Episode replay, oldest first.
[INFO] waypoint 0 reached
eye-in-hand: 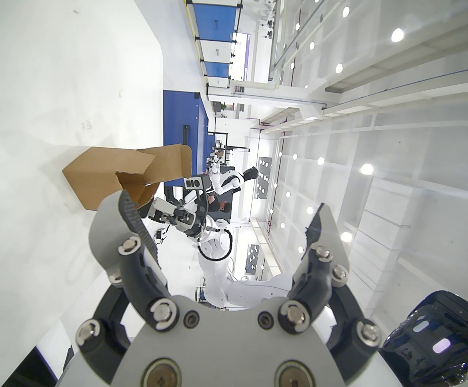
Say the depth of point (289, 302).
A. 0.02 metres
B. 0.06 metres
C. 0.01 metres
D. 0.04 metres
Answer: B. 0.06 metres
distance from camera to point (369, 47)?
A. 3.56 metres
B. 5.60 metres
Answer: A. 3.56 metres
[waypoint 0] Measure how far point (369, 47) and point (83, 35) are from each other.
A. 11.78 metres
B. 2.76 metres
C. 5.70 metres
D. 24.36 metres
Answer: C. 5.70 metres
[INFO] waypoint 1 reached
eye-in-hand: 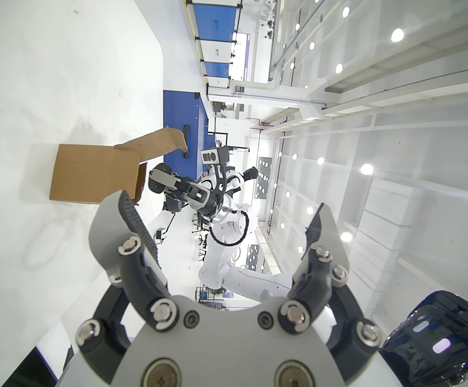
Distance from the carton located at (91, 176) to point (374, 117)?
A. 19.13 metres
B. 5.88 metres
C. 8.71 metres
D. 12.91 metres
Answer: B. 5.88 metres
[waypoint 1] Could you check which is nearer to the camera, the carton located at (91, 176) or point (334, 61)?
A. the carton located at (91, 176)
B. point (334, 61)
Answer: A. the carton located at (91, 176)
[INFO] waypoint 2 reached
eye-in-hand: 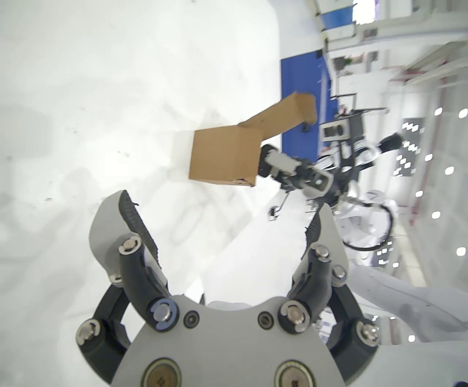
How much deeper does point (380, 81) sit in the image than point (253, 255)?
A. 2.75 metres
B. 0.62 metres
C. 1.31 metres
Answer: A. 2.75 metres
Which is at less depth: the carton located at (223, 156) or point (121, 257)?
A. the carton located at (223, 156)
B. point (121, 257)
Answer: B. point (121, 257)
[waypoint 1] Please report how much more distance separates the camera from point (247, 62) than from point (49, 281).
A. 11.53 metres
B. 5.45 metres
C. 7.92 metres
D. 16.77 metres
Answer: B. 5.45 metres
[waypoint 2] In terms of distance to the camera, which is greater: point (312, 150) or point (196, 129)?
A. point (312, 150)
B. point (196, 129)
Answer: A. point (312, 150)
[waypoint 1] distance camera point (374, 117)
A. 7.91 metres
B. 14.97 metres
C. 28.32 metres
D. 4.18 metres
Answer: D. 4.18 metres
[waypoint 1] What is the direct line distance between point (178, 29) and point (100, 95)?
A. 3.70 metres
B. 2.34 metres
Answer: A. 3.70 metres
